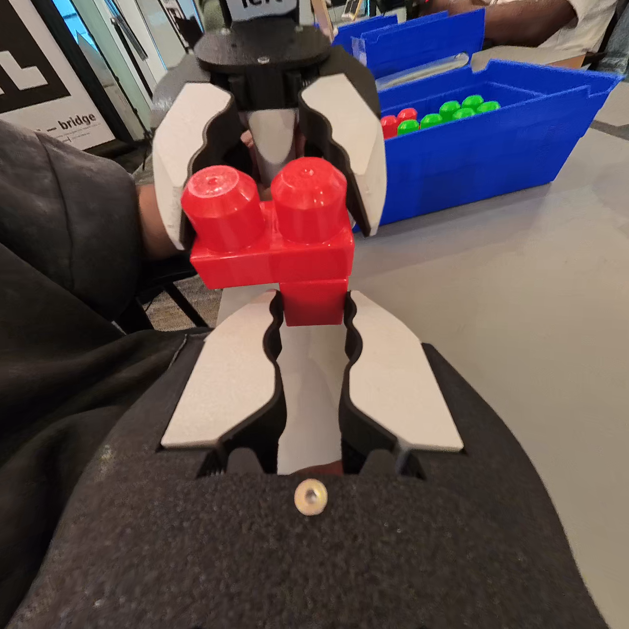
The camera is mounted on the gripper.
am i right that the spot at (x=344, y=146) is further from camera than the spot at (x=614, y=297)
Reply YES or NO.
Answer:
NO.
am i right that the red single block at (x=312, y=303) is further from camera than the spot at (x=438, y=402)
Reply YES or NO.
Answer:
YES.
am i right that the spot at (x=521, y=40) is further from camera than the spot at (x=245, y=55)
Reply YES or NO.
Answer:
YES.
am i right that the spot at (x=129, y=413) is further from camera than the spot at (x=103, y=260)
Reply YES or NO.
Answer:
NO.
